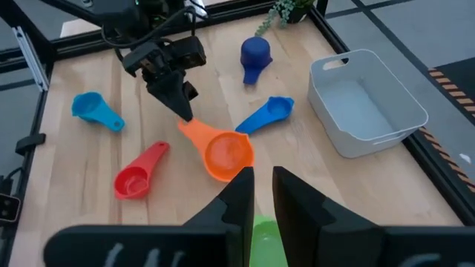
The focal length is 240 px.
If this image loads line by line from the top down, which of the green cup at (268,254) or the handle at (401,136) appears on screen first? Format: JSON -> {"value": "the handle"}
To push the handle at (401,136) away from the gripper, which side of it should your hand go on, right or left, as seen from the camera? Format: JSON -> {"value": "left"}
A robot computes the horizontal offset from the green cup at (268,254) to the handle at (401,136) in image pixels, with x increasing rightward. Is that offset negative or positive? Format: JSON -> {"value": "positive"}
